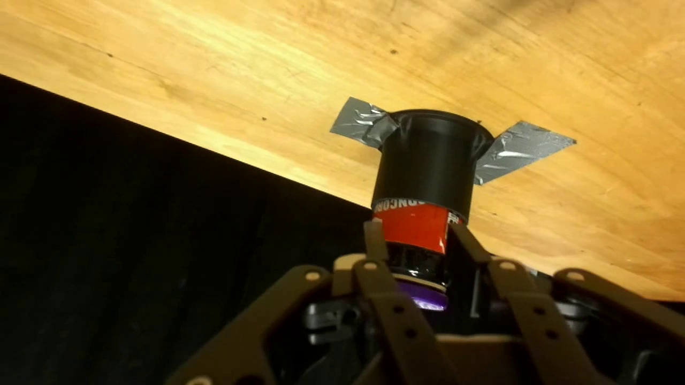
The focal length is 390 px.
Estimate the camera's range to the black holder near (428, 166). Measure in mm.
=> 298 millimetres
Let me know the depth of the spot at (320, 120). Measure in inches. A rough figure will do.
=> 14 inches
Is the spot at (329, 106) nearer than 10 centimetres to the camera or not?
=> no
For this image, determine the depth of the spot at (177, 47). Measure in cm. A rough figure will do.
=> 30 centimetres
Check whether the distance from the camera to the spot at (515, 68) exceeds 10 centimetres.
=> yes
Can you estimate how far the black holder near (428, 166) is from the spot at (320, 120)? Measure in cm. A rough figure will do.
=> 11 centimetres
